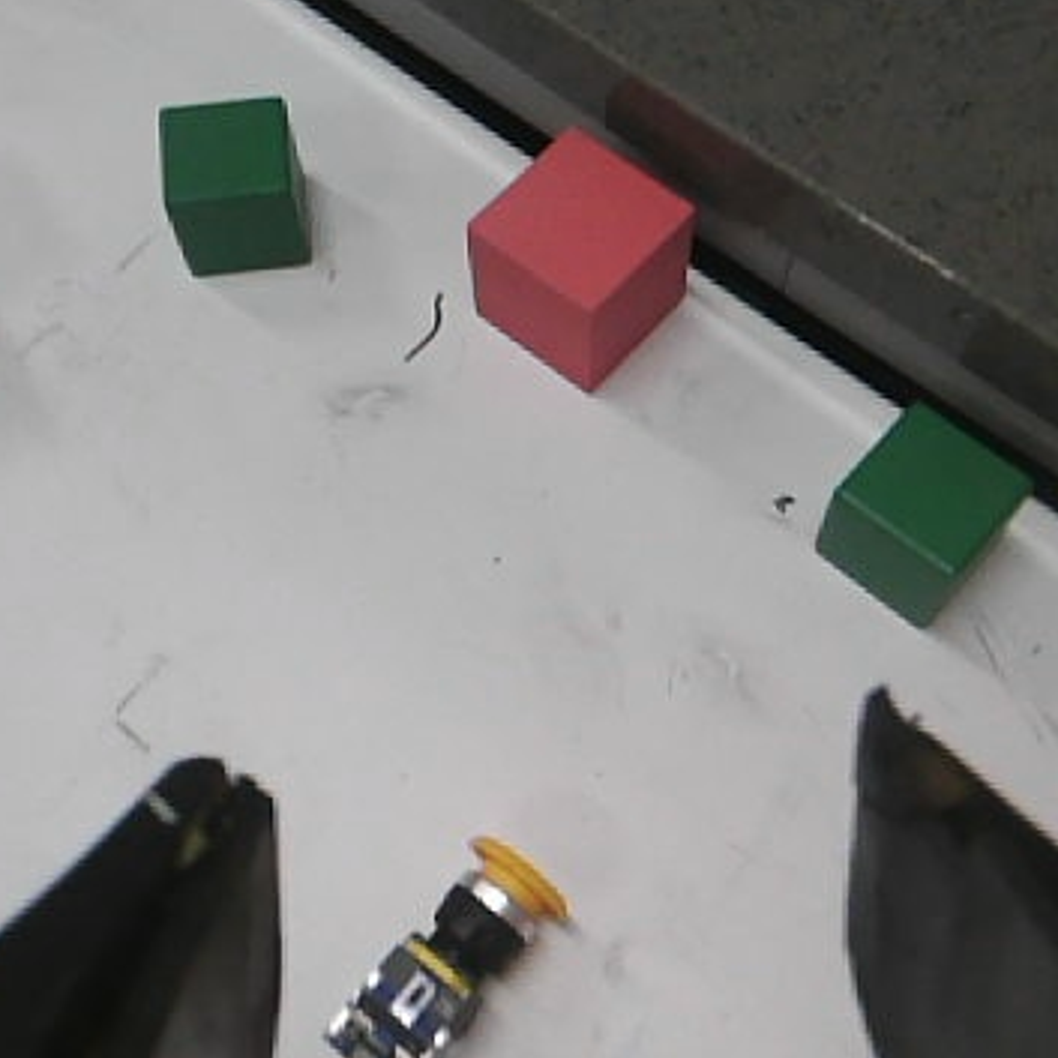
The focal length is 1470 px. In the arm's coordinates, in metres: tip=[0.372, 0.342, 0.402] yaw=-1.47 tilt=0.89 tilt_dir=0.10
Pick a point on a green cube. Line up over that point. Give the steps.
Green cube: at (930, 499)
Spot straight below the gripper: below the image
Gap right in the image ~ 0.124 m
Gap up in the image ~ 0.200 m
Image right, in the arm's axes = (cos(yaw), sin(yaw)) = (cos(-1.47), sin(-1.47)) = (0.101, -0.995)
Image up, in the arm's axes = (-sin(yaw), cos(yaw)) = (0.995, 0.101)
Move = gap right * image right + gap up * image up = 0.124 * (0.101, -0.995) + 0.200 * (0.995, 0.101) = (0.212, -0.103) m
Goal = tip + move = (0.372, 0.342) + (0.212, -0.103) = (0.584, 0.239) m
Length of the move = sqrt(0.212**2 + (-0.103)**2) = 0.236 m
Lined up already (within 0.02 m)? 0.236 >= 0.02, so no
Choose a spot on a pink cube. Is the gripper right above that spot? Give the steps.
Pink cube: at (576, 253)
Spot straight below the gripper: below the image
Gap right in the image ~ 0.010 m
Gap up in the image ~ 0.290 m
Image right, in the arm's axes = (cos(yaw), sin(yaw)) = (cos(-1.47), sin(-1.47)) = (0.101, -0.995)
Image up, in the arm's axes = (-sin(yaw), cos(yaw)) = (0.995, 0.101)
Move = gap right * image right + gap up * image up = 0.010 * (0.101, -0.995) + 0.290 * (0.995, 0.101) = (0.290, 0.019) m
Goal = tip + move = (0.372, 0.342) + (0.290, 0.019) = (0.662, 0.361) m
Length of the move = sqrt(0.290**2 + 0.019**2) = 0.291 m
Lined up (within 0.02 m)? 0.291 >= 0.02, so no
